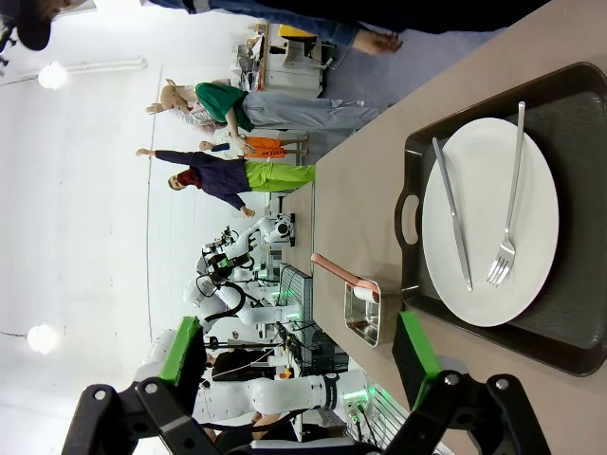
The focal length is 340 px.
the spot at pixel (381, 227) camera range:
0.7 metres
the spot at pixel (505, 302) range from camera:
0.3 metres
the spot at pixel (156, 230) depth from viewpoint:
4.4 metres
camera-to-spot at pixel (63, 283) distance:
3.9 metres
